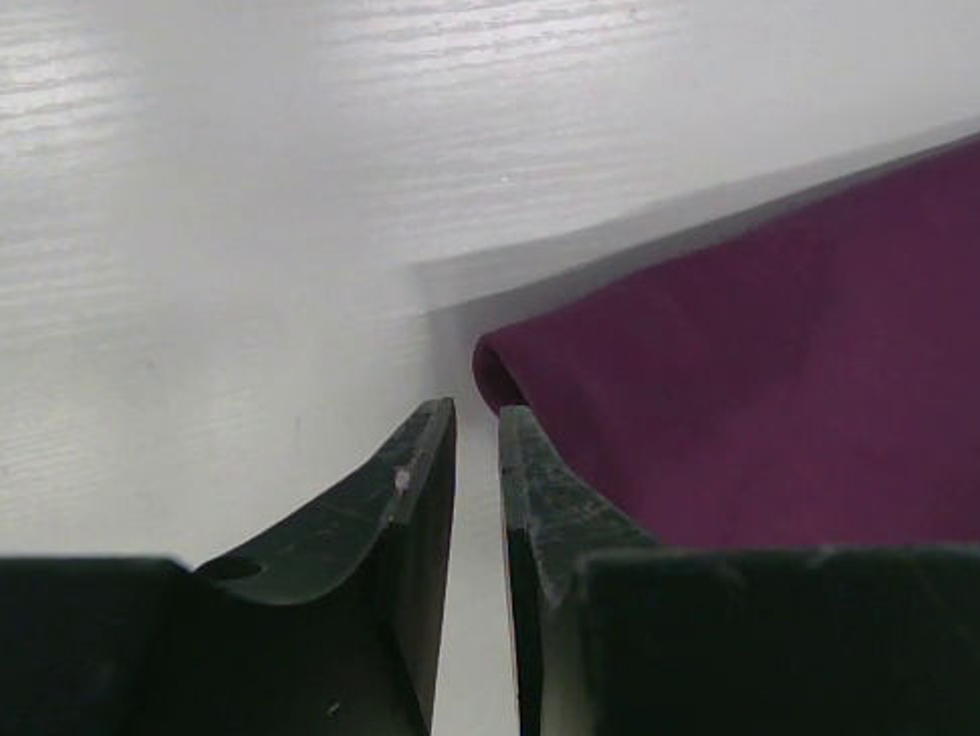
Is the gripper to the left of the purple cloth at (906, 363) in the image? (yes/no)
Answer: yes
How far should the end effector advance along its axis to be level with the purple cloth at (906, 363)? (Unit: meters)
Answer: approx. 0.106 meters
